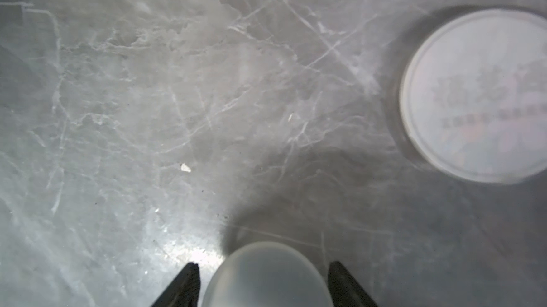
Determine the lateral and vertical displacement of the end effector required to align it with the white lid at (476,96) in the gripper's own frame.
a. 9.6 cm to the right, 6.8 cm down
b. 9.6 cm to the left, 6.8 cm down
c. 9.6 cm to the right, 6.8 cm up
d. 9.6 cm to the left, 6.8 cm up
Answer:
c
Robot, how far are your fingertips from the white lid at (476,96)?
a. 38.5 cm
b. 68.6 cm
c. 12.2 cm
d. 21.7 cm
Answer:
c
